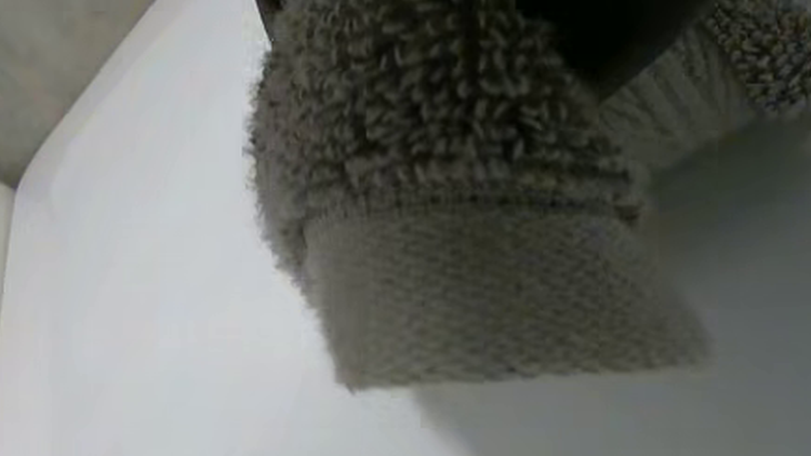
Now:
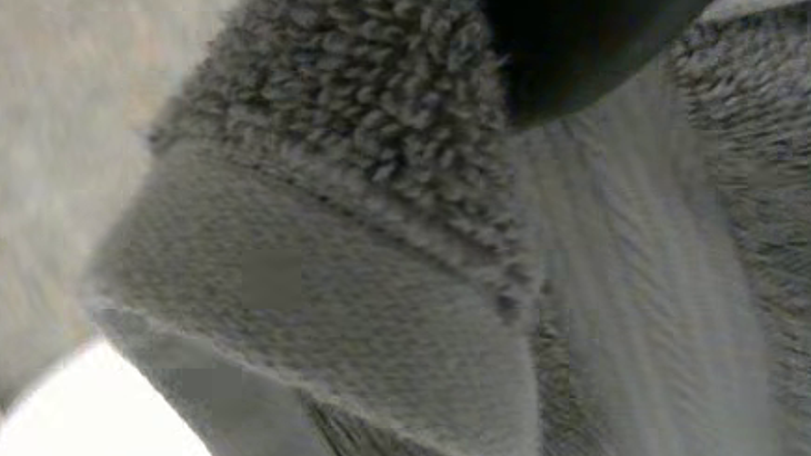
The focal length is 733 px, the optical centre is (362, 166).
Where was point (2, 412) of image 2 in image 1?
[13, 187]
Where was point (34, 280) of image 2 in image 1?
out of view
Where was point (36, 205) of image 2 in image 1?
out of view
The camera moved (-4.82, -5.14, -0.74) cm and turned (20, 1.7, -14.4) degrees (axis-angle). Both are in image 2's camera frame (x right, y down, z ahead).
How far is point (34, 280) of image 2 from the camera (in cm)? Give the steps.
Match in image 1: out of view, so can't triangulate
Estimated depth ~ 65.3 cm
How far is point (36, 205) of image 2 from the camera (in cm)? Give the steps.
Match in image 1: out of view, so can't triangulate
Estimated depth ~ 64.4 cm
